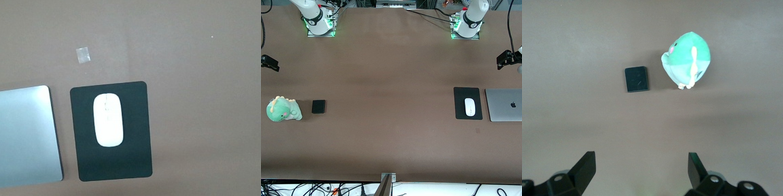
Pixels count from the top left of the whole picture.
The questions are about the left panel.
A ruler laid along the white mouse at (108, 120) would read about one hundred fifteen millimetres.
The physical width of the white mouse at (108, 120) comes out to sixty millimetres.
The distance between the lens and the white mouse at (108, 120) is five hundred sixty-six millimetres.
